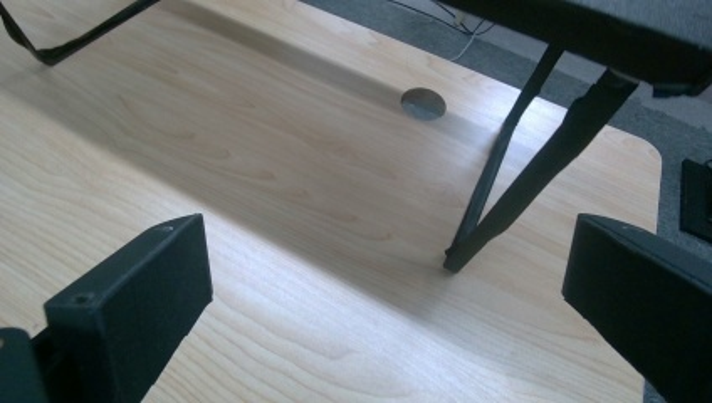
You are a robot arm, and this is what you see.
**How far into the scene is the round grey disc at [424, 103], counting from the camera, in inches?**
15.1 in

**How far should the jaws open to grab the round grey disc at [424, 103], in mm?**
47 mm

